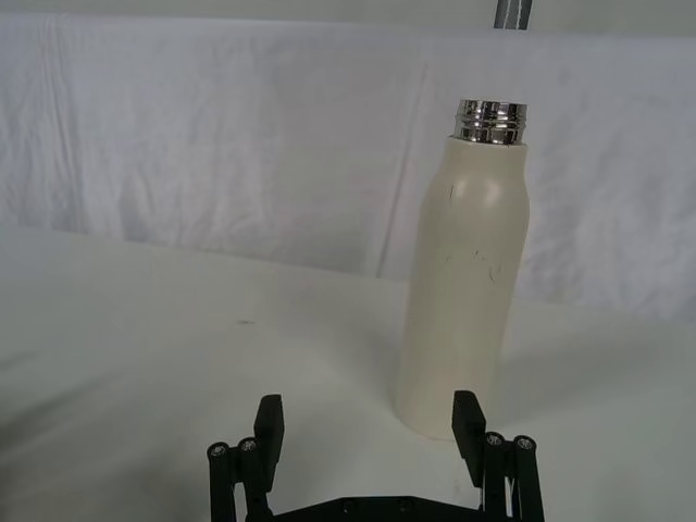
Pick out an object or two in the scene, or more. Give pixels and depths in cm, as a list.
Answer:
- thermos [462, 283]: 26.1 cm

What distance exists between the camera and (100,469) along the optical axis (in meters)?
0.28

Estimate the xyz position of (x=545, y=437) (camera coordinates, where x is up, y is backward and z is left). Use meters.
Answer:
(-0.128, -0.320, -0.145)

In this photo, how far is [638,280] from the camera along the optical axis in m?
0.57

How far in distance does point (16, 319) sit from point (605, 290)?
0.72 metres

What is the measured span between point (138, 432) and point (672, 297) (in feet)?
2.13

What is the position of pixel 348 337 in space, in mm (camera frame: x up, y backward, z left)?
(-72, -445, 4)

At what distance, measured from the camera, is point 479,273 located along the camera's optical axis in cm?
25.7

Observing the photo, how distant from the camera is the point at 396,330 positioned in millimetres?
466

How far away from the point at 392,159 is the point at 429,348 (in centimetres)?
34.5

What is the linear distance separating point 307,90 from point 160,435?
44.6cm

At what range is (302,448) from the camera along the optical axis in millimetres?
300

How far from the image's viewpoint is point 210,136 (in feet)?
2.03

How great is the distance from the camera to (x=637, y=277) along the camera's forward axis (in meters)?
0.57

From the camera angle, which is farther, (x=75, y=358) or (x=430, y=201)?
(x=75, y=358)

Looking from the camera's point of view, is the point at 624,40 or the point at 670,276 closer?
the point at 624,40

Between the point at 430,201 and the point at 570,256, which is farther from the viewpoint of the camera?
the point at 570,256

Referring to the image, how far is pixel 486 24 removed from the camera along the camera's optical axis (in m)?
0.67
